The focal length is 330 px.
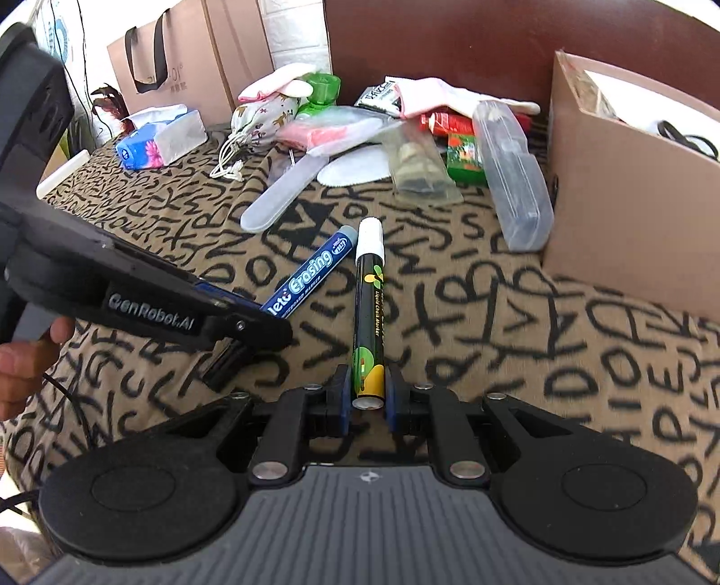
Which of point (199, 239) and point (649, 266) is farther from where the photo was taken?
point (199, 239)

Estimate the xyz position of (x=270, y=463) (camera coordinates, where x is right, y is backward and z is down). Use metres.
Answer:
(-0.020, -0.058, 0.034)

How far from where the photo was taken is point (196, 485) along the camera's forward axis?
0.047m

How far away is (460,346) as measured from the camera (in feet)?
0.574

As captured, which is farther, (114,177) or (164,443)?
(114,177)

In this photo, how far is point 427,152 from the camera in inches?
11.65

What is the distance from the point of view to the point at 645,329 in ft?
0.544

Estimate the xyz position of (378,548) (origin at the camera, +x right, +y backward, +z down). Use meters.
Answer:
(0.001, -0.038, 0.037)

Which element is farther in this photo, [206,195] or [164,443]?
[206,195]

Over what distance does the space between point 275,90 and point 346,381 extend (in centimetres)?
38.6

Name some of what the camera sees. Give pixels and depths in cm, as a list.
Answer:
- white cap (370, 238): 21.5 cm

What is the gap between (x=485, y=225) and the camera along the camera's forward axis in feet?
0.809

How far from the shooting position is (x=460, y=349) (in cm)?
17.3

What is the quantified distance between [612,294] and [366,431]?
0.186 meters

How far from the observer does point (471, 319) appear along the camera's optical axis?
0.612 ft

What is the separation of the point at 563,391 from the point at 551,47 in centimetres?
39.0

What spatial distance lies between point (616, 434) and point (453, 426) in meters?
0.126

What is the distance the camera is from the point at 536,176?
0.209m
